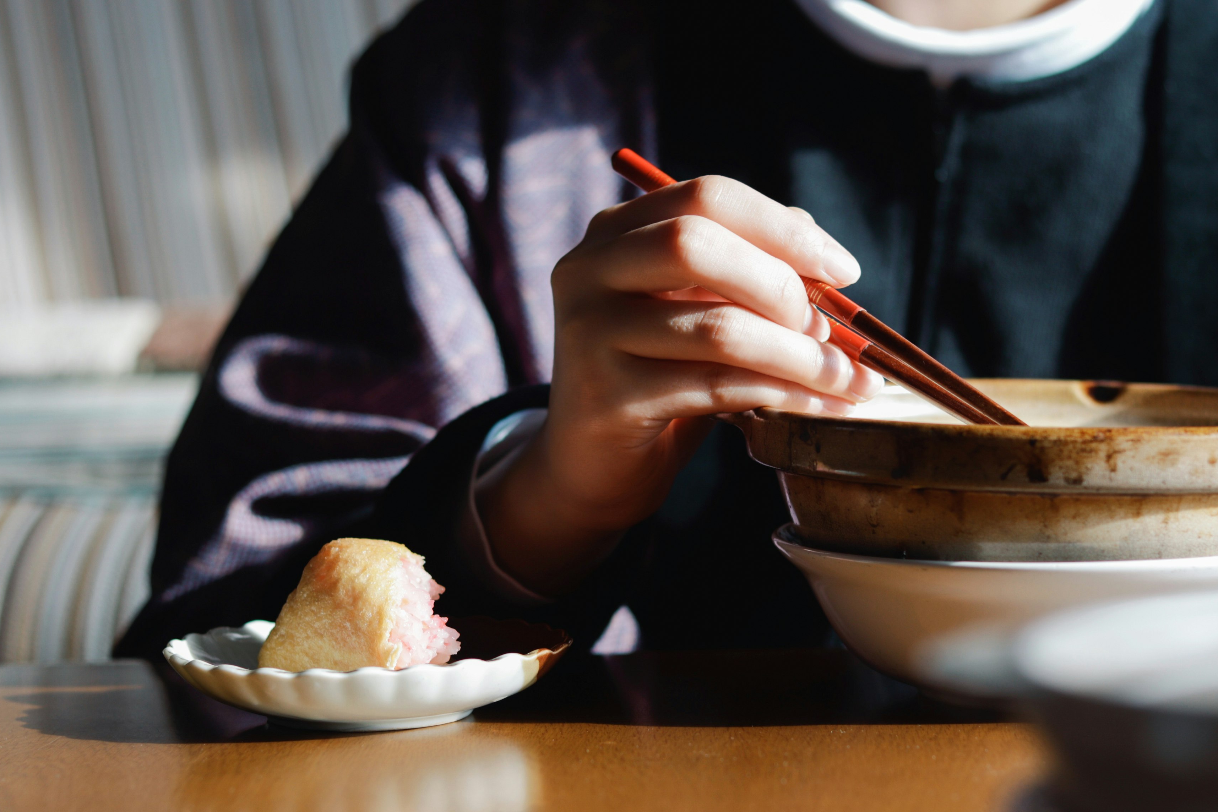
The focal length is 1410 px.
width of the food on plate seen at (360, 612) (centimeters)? 5.7
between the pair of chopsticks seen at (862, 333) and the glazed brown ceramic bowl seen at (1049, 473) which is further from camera pair of chopsticks
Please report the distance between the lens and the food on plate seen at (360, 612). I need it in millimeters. 461
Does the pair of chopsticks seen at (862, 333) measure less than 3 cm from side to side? yes
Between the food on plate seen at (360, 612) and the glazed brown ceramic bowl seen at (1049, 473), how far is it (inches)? 8.7
